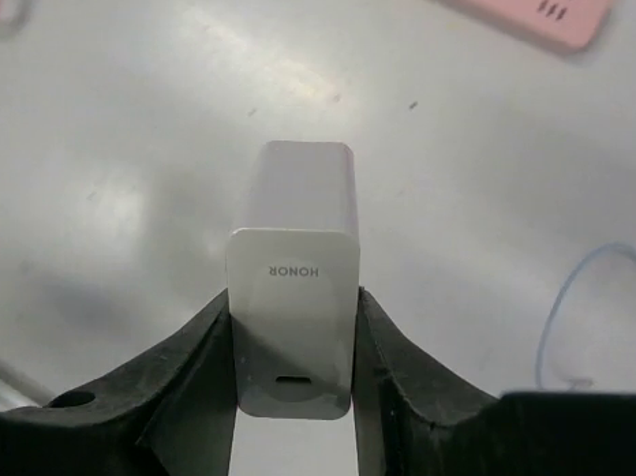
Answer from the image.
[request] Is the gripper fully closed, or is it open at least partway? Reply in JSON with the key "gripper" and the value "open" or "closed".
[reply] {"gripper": "open"}
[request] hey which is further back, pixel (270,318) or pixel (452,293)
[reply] pixel (452,293)
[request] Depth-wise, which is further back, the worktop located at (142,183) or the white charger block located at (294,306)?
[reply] the worktop
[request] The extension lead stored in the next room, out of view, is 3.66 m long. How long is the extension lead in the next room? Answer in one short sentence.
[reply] The extension lead is 3.66 m long.
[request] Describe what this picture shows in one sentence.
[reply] Black gripper fingers hold a white, HONOR-branded block with a port on its end above a pale surface, with part of a pink object and a thin light-blue cord also in view.
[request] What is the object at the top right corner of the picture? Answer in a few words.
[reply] A pink object with dark slots
